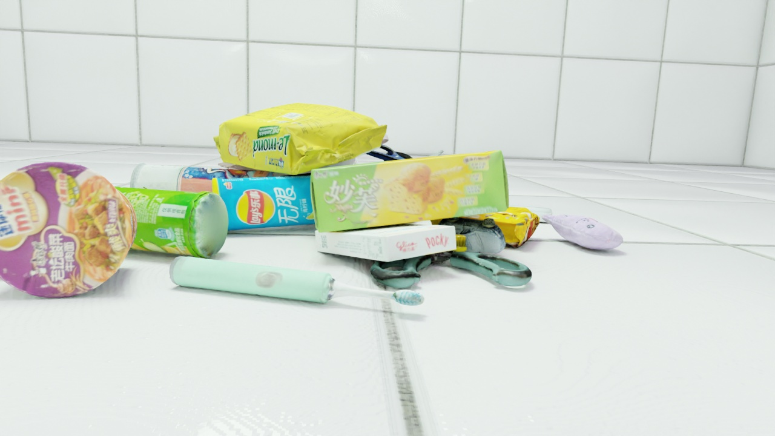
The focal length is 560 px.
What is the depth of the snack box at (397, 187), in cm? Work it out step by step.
Edge pixels: (312, 202), (507, 180)
True size parallel to the image plane ≈ 23.2 cm
Size in the image = √((507 − 312)² + (202 − 180)²) = 196 px
Distance = focal length × true size / size in the image = 560 × 23.2 / 196 = 66.3 cm
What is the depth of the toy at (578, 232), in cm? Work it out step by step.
Edge pixels: (544, 215), (619, 245)
True size parallel to the image plane ≈ 10.6 cm
Size in the image = √((619 − 544)² + (245 − 215)²) = 81 px
Distance = focal length × true size / size in the image = 560 × 10.6 / 81 = 73.3 cm
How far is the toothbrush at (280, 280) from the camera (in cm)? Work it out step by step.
Edge pixels: (170, 269), (423, 299)
True size parallel to the image plane ≈ 21.4 cm
Size in the image = √((423 − 170)² + (299 − 269)²) = 255 px
Distance = focal length × true size / size in the image = 560 × 21.4 / 255 = 47.0 cm
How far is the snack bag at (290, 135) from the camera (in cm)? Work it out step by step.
Edge pixels: (221, 158), (385, 125)
True size parallel to the image plane ≈ 24.9 cm
Size in the image = √((385 − 221)² + (158 − 125)²) = 167 px
Distance = focal length × true size / size in the image = 560 × 24.9 / 167 = 83.5 cm
